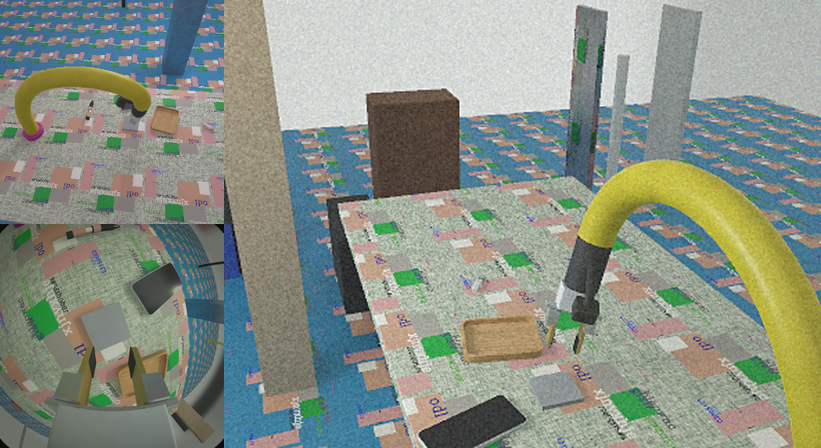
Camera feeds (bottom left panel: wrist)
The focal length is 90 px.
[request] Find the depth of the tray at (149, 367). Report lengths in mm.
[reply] 213 millimeters.
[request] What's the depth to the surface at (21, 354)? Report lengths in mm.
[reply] 135 millimeters.
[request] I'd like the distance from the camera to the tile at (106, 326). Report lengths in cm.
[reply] 15.7 centimeters.
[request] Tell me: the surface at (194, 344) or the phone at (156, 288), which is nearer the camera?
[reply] The phone at (156, 288).
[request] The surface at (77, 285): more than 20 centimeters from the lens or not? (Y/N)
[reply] N.
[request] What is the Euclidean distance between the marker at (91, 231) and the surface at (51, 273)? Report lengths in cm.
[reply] 11.4 centimeters.
